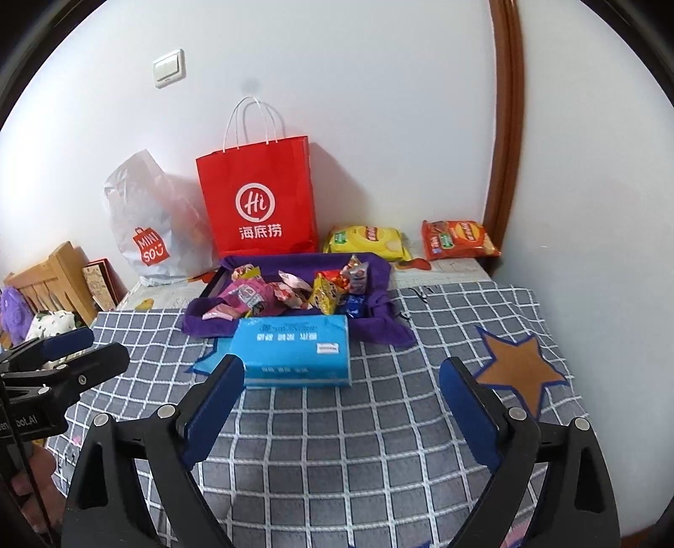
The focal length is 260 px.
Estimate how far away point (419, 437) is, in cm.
25.2
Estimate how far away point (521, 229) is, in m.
0.52
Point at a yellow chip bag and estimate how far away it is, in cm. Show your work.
Location: (384, 242)
Endpoints: (329, 236), (403, 246)
Size in pixels = √((403 - 329)² + (246 - 236)²) = 75 px
Actual size ≈ 16.7 cm
Depth = focal length × actual size / size in pixels = 260 × 16.7 / 75 = 57.9 cm
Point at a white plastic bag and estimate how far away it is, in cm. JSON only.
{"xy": [160, 225], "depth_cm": 44.0}
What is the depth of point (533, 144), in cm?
40.1
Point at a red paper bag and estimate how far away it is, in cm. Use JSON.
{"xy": [258, 194], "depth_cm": 47.6}
